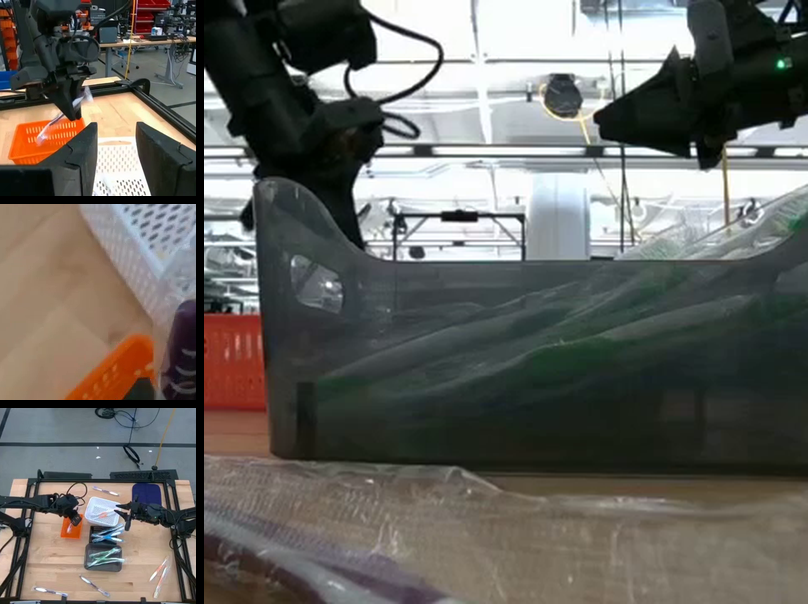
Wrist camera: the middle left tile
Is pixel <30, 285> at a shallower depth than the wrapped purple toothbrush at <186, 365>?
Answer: No.
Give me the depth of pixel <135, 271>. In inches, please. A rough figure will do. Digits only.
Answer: 7
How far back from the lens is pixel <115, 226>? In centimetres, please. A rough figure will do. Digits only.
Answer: 17
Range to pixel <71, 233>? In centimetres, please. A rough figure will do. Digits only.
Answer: 23
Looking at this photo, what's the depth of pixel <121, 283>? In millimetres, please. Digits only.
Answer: 228
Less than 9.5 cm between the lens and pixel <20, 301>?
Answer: No.
